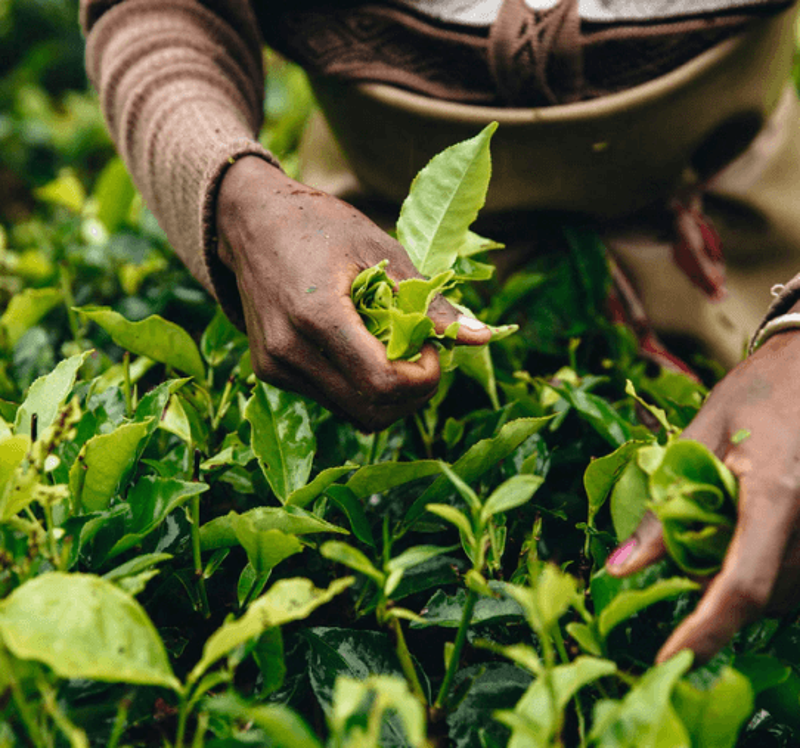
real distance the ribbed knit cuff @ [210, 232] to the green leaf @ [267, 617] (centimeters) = 21.1
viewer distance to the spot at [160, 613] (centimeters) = 42.5
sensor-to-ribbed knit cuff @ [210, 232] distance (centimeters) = 50.3
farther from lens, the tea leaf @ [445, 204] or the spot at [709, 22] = spot at [709, 22]
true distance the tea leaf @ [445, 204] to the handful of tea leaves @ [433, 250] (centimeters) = 1.8
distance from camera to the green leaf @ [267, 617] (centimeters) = 34.9
